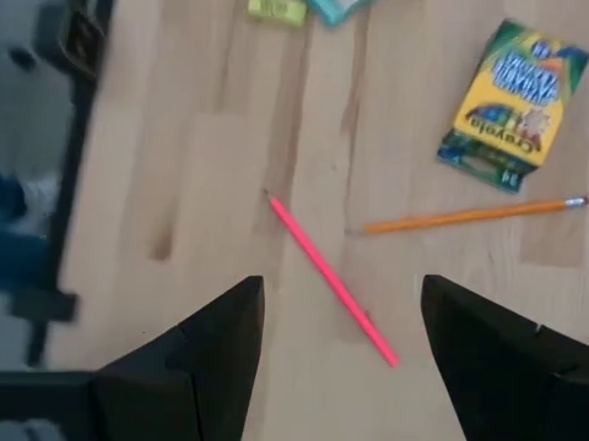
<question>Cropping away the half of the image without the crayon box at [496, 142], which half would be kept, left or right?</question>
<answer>right</answer>
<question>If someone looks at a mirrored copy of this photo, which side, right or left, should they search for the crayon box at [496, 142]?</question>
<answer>left</answer>
